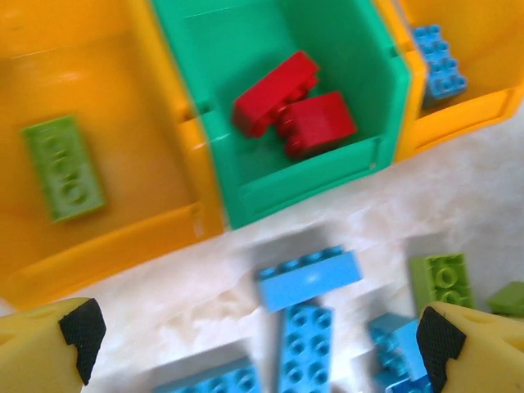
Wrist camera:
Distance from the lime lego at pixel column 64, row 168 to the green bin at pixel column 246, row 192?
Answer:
121 millimeters
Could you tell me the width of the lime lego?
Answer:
33 millimeters
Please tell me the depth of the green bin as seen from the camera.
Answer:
185 millimeters
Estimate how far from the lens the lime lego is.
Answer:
205 millimeters
